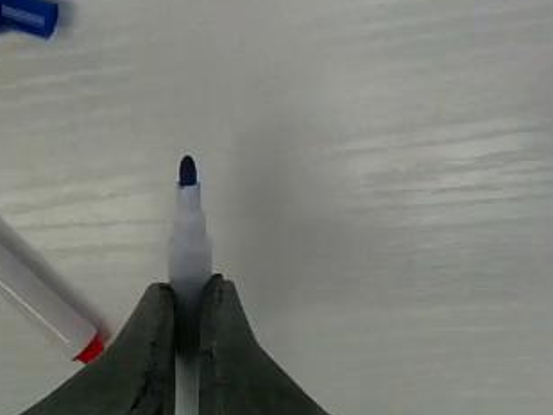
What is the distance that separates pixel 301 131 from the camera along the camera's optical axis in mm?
166

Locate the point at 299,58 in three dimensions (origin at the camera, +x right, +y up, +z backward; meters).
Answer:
(0.005, 0.034, -0.160)

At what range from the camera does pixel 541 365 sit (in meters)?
0.188

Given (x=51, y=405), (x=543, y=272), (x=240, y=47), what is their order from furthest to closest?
1. (x=543, y=272)
2. (x=240, y=47)
3. (x=51, y=405)

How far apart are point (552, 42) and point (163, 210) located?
0.096 m

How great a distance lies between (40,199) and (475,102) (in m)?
0.105

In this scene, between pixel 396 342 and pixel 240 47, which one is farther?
pixel 396 342

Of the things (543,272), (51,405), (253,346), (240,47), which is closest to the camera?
(51,405)

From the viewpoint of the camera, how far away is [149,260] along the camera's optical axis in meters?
0.175

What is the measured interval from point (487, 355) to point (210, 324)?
0.098m

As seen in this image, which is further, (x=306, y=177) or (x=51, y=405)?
(x=306, y=177)

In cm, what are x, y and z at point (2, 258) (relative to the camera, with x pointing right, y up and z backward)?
(-6.9, -1.3, -17.3)

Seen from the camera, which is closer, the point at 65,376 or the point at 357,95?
the point at 357,95

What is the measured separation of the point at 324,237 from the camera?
17.4cm

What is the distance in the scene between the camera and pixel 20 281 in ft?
0.574

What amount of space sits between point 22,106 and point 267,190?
0.061 metres

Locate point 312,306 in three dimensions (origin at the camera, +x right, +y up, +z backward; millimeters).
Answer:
(9, -25, -181)

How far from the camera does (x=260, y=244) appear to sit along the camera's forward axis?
0.174 meters

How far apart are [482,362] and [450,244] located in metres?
0.035

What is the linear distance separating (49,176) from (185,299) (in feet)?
0.186

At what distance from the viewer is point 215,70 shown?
16.0cm

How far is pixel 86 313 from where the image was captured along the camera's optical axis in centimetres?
17.9

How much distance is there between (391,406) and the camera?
0.191 metres
